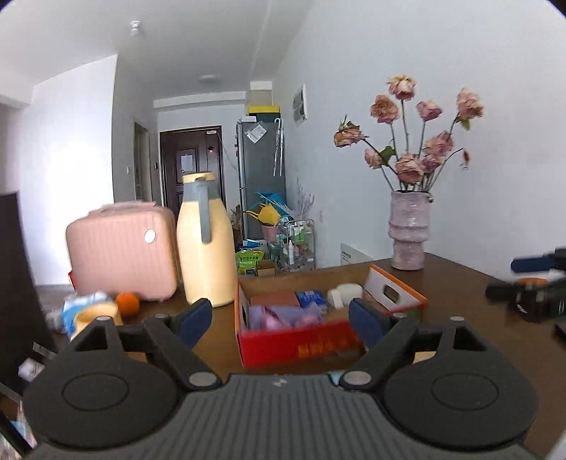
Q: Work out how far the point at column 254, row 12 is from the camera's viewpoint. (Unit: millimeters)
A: 1790 mm
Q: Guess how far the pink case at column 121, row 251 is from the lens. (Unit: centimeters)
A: 55.9 cm
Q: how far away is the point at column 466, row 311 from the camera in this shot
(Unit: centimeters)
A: 46.1 cm
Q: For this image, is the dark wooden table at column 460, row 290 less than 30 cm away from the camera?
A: no
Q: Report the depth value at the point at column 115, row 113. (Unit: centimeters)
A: 226.4 cm
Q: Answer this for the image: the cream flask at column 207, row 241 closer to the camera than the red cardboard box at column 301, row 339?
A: no
